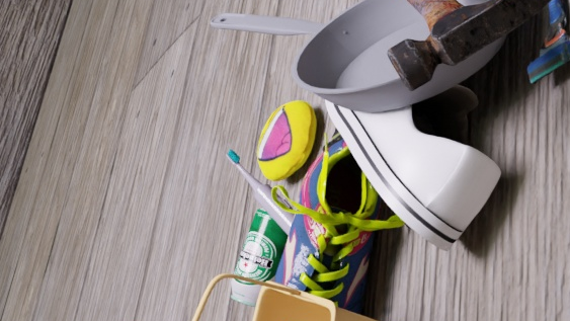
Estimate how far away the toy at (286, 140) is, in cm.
102.6
